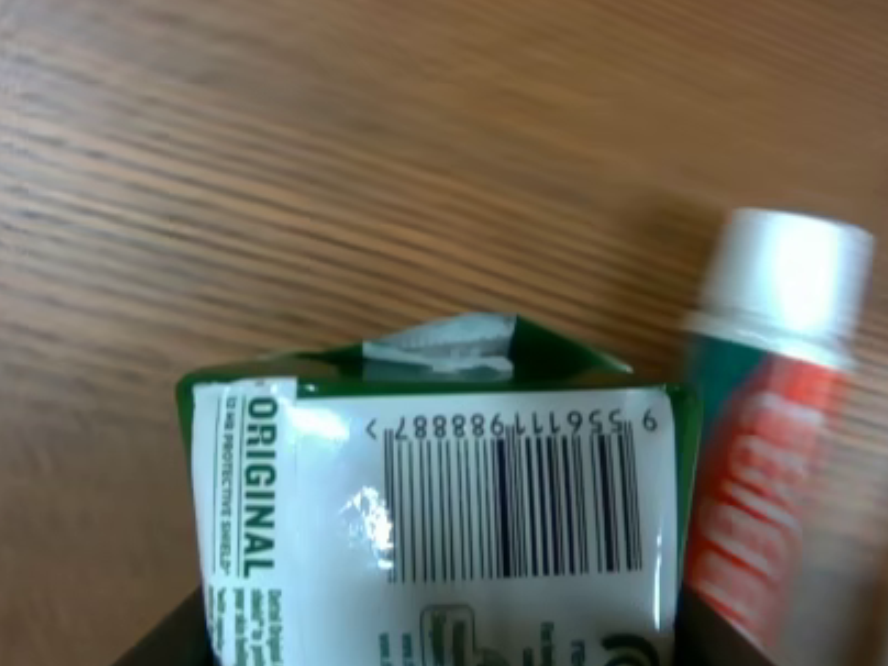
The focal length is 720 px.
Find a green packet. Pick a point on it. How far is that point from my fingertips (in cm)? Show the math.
Where the fingertips would meet: pixel (445, 593), depth ≈ 9.5 cm
Green packet: pixel (442, 467), depth ≈ 6.4 cm
Forward = object depth - fingertip depth = 6.4 - 9.5 = -3.1 cm
Right of the fingertips ≈ 0.0 cm
Down from the fingertips ≈ -2.2 cm
Distance = √(forward² + right² + down²) = √((-3.1)² + 0.0² + (-2.2)²) = 3.8 cm
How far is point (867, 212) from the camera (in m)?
0.134
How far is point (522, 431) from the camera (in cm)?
6.4
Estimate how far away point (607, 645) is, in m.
0.065
